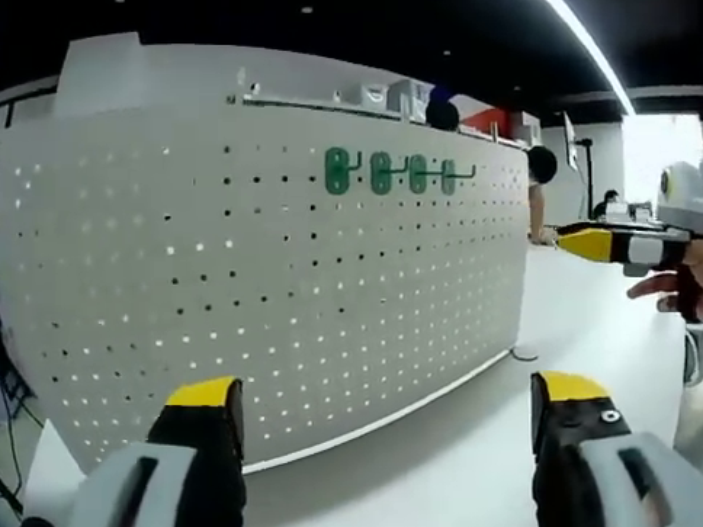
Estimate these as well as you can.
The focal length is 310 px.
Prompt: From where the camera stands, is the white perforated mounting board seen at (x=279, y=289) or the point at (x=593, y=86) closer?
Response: The white perforated mounting board seen at (x=279, y=289)

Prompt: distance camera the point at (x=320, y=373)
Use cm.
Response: 31 cm

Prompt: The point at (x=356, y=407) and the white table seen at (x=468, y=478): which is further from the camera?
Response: The point at (x=356, y=407)

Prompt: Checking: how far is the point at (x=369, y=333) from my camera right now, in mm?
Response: 334 mm

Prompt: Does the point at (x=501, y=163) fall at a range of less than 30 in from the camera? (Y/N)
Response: Y

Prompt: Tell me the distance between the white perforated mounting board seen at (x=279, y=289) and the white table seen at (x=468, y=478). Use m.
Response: 0.28 m

